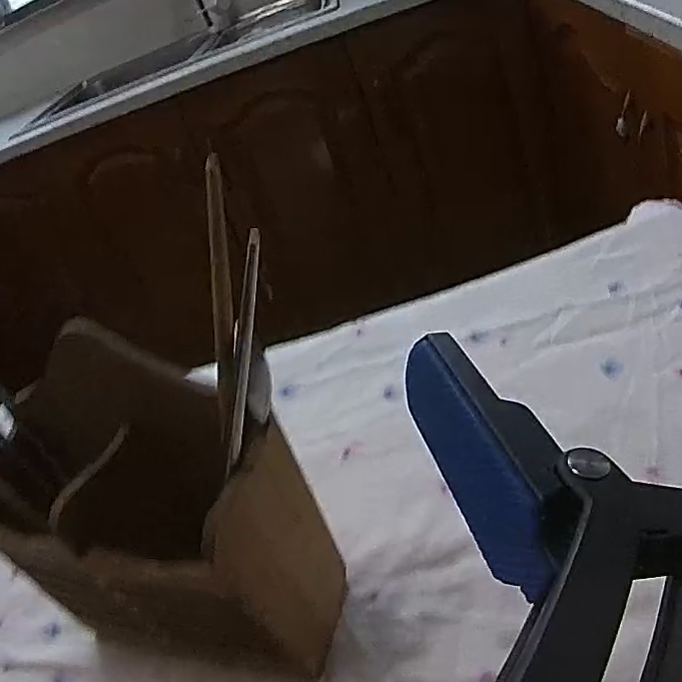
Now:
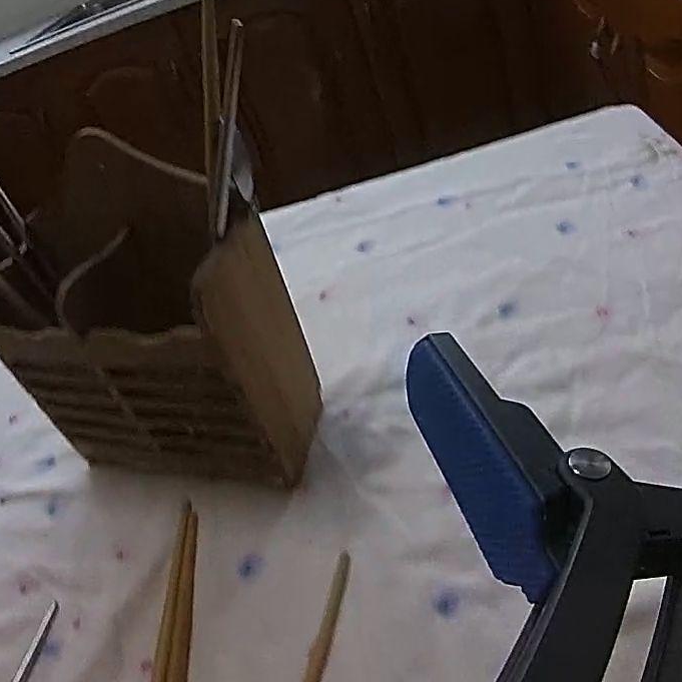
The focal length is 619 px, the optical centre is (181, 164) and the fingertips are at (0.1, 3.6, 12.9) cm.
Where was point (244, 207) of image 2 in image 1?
[261, 427]
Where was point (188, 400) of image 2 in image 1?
[201, 614]
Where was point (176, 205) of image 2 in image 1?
[182, 406]
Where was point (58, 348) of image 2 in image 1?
[56, 559]
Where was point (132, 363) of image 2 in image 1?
[139, 582]
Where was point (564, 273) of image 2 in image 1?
[611, 425]
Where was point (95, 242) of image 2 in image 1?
[93, 441]
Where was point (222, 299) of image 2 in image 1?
[239, 528]
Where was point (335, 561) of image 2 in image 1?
out of view
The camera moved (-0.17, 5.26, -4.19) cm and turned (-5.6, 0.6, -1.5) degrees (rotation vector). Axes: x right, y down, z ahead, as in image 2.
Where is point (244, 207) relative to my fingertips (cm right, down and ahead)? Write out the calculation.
Match in image 1: (261, 427)
Lens distortion: too large to triangulate
Depth ≈ 25.3 cm
Right of the camera = (x − centre x) × depth ÷ focal length = (244 − 181) × 25.3 ÷ 619 = 2.6 cm
Down from the camera = (y − centre y) × depth ÷ focal length = (207 − 164) × 25.3 ÷ 619 = 1.8 cm
Offset = (right, down, depth) − fingertips = (2.6, 1.8, 25.3) − (0.1, 3.6, 12.9) = (2.5, -1.8, 12.4) cm
Between the fingers? no
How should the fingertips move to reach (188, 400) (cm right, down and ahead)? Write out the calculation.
Match in image 1: (201, 614)
Lens distortion: too large to triangulate
Depth ≈ 24.7 cm
Right of the camera ≈ 0.3 cm
Down from the camera ≈ 9.9 cm
Offset = (right, down, depth) − fingertips = (0.3, 9.9, 24.7) − (0.1, 3.6, 12.9) = (0.2, 6.3, 11.8) cm
Between the fingers? no
